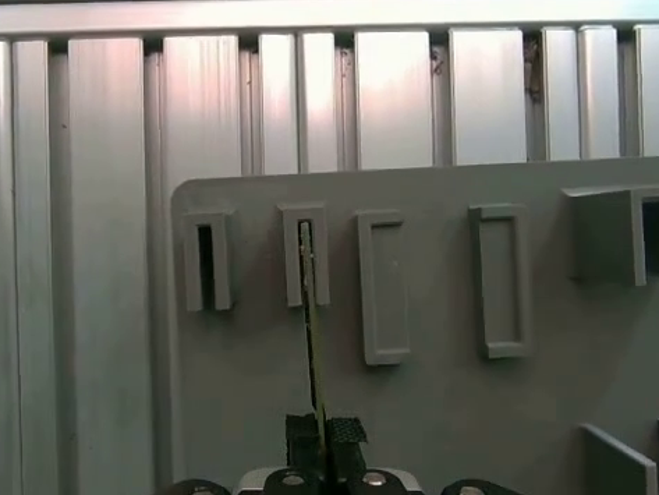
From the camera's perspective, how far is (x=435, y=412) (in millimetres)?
227

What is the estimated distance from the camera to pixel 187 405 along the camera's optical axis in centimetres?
22.0

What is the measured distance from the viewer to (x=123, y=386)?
0.223 metres

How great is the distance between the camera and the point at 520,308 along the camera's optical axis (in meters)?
0.218

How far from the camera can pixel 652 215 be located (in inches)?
8.82

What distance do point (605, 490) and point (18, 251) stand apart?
0.817ft

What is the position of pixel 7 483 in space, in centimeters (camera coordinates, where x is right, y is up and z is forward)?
(-13.3, -9.7, 21.9)

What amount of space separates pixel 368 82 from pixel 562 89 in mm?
82

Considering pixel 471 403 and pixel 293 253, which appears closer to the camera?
pixel 293 253

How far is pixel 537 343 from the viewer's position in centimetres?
23.0

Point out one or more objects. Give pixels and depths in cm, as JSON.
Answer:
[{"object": "grey fixture plate", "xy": [470, 420], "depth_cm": 22.9}]

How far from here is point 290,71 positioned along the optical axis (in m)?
0.226

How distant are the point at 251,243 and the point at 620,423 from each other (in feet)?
0.545

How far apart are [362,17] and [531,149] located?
0.297 feet

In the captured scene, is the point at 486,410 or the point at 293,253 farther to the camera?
the point at 486,410

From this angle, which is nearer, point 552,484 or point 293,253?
point 293,253

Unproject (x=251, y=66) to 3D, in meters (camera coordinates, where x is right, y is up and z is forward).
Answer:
(-0.033, 0.077, 0.231)

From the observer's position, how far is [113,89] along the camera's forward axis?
0.721 ft
